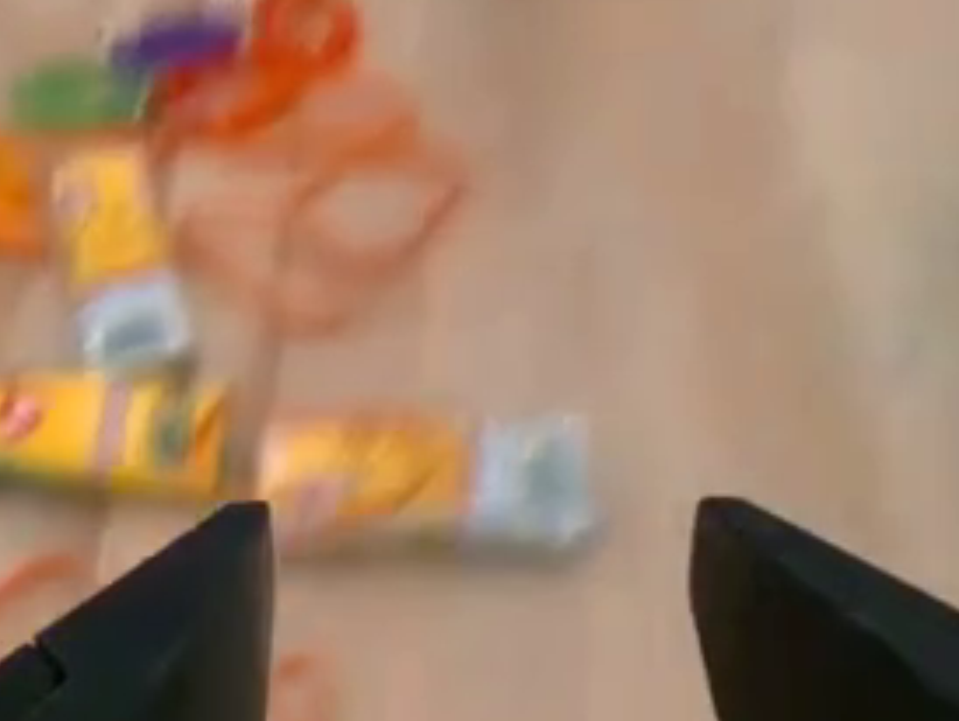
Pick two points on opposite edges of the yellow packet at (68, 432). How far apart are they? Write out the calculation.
Actual size ≈ 3.5 cm
Opposite edges: (64, 483), (74, 372)
Apparent size = √((74 − 64)² + (483 − 372)²) = 111 px
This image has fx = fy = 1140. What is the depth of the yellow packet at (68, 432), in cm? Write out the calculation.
Depth = focal length × actual size / apparent size = 1140 × 3.5 / 111 = 35.9 cm
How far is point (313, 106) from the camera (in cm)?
44.6
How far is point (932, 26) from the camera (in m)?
0.458
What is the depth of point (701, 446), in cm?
35.2
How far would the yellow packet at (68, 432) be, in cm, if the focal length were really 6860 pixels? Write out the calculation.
Depth = focal length × actual size / apparent size = 6860 × 3.5 / 111 = 216.3 cm
